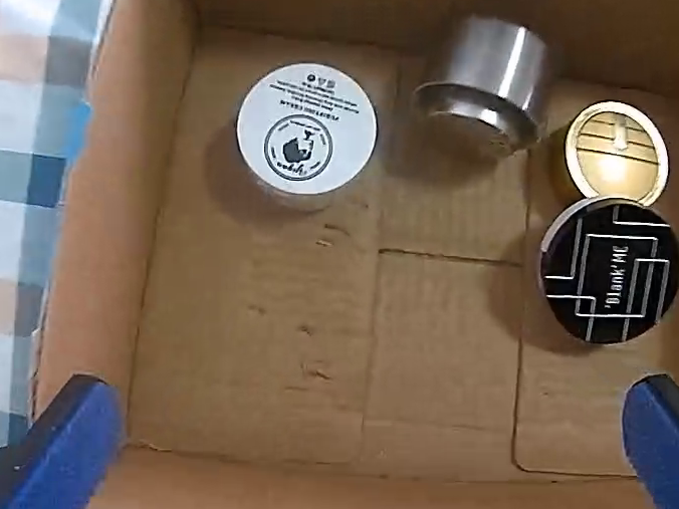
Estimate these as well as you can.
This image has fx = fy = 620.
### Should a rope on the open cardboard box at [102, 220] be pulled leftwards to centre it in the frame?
No.

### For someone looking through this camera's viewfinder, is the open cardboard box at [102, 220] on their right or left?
Left.

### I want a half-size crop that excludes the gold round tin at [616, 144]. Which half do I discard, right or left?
Right.

